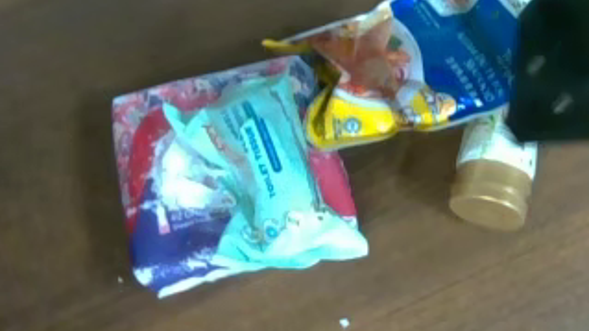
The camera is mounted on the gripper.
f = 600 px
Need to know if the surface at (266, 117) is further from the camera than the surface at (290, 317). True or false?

False

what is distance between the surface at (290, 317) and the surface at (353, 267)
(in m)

Best guess: 0.05 m.

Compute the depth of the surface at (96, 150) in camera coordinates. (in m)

Estimated at 0.44 m.

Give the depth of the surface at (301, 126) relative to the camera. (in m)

Around 0.34 m.

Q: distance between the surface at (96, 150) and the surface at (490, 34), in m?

They're about 0.28 m apart.

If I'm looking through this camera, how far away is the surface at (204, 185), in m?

About 0.35 m from the camera.

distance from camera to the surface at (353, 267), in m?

Roughly 0.39 m.

